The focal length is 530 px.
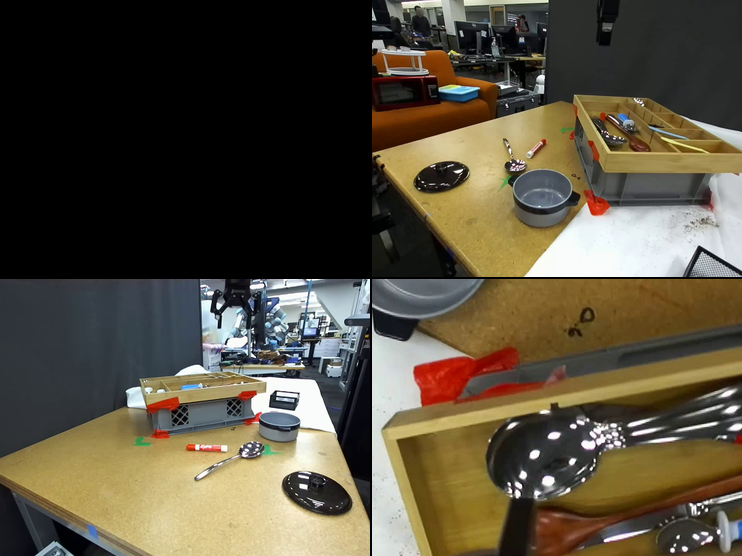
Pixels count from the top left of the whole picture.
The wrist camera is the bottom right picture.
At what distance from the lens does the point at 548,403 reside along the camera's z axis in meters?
0.328

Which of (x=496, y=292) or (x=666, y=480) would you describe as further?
(x=496, y=292)

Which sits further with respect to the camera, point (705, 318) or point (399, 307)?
point (705, 318)

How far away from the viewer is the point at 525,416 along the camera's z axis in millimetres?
332

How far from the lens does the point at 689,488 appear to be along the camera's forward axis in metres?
0.380

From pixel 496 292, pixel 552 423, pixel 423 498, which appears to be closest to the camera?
pixel 552 423

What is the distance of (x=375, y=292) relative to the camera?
42.5cm

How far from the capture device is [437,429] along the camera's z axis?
0.331m

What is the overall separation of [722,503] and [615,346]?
0.168m

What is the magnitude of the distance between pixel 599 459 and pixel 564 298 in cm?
16.1

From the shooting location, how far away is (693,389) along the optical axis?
35.2 centimetres

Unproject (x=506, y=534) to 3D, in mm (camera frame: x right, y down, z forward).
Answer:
(-13, 30, 134)

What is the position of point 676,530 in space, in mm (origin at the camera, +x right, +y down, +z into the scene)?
(86, 81, 376)

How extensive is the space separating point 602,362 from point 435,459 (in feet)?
0.515

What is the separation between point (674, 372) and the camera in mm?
326

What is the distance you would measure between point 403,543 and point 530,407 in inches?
10.37

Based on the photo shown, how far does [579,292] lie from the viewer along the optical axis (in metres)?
0.460
